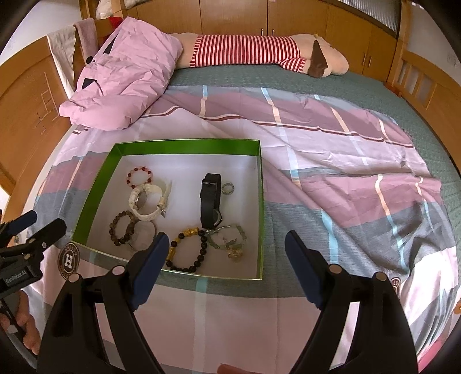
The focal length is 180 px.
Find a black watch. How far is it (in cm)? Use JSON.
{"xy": [211, 201], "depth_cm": 23.5}
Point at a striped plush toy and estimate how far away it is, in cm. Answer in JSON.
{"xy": [259, 52], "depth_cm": 64.8}
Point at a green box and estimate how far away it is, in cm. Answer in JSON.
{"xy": [184, 146], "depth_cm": 28.9}
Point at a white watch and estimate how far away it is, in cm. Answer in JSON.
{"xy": [146, 201], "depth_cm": 29.2}
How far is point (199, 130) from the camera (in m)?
0.383
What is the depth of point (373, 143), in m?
0.372
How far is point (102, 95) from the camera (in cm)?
42.4
